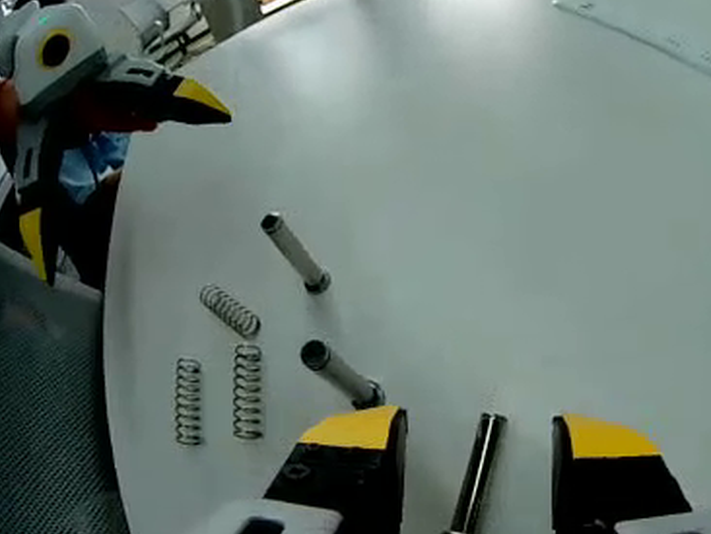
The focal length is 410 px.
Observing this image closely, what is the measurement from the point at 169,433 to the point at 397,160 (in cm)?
24.4

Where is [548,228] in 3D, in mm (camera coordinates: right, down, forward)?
(108, -21, 213)

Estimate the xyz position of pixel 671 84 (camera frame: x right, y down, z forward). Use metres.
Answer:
(0.253, -0.150, 0.241)

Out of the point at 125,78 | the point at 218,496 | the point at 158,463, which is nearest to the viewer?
the point at 218,496

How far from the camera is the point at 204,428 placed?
0.727 ft

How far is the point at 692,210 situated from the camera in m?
0.179

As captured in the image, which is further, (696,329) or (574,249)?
(574,249)

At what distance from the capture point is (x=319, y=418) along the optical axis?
201 mm

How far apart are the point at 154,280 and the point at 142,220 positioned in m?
0.096

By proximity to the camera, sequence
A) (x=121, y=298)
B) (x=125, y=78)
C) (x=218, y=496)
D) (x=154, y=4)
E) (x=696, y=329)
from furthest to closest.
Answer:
1. (x=154, y=4)
2. (x=121, y=298)
3. (x=125, y=78)
4. (x=218, y=496)
5. (x=696, y=329)

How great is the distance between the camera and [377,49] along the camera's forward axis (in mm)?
416

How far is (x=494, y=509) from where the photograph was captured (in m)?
0.147

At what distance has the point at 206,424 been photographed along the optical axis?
0.730 ft

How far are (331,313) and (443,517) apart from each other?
12.5 cm

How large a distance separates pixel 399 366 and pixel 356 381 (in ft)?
0.116

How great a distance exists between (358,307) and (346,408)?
0.057m

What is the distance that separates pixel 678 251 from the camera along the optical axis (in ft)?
0.564

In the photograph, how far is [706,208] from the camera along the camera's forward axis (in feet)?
0.578

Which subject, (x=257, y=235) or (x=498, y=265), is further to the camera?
(x=257, y=235)

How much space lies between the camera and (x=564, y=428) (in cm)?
9.0

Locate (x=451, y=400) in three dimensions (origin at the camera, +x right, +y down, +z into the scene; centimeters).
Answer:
(4.2, 6.3, 18.2)

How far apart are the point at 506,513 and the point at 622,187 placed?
0.196 m

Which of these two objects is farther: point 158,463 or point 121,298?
point 121,298
